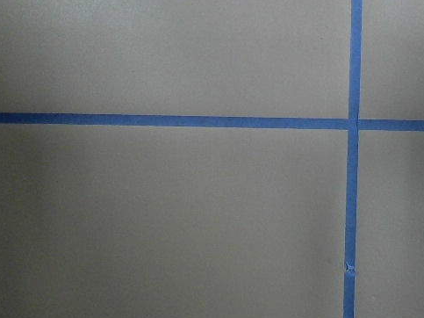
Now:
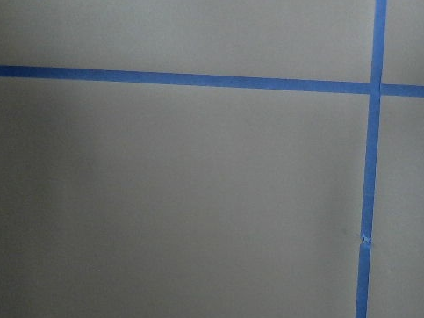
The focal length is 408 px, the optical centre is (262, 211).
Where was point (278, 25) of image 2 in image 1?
[259, 67]
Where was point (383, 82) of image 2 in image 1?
[360, 117]
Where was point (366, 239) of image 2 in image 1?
[350, 267]
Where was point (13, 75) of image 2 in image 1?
[9, 121]
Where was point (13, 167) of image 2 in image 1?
[11, 208]
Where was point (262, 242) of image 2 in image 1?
[250, 273]
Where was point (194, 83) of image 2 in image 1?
[181, 123]
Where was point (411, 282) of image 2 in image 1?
[395, 307]
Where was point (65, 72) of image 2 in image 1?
[58, 117]
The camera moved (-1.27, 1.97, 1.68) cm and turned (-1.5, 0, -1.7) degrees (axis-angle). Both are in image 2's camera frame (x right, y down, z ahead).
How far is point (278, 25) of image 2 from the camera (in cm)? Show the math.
Same point in image 1: (259, 67)
Lens distortion: small
Without the rotation = (259, 67) rotated by (1.5, 0, 1.7) degrees = (263, 55)
Disparity in y = 55 − 25 = 30 px
Pixels from centre = 55 − 211 = -156 px
Depth = (focal length × move down − pixels from centre × move ahead) / disparity = (408 × 1.97 − (-156) × 1.68) / 30 = (803.76 − (-262.08)) / 30 = 1065.84 / 30 = 35.5 cm
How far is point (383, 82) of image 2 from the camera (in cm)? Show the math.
Same point in image 1: (360, 117)
Lens distortion: small
Without the rotation = (360, 117) rotated by (1.5, 0, 1.7) degrees = (364, 109)
Disparity in y = 109 − 82 = 27 px
Pixels from centre = 109 − 211 = -102 px
Depth = (focal length × move down − pixels from centre × move ahead) / disparity = (408 × 1.97 − (-102) × 1.68) / 27 = (803.76 − (-171.36)) / 27 = 975.12 / 27 = 36.1 cm
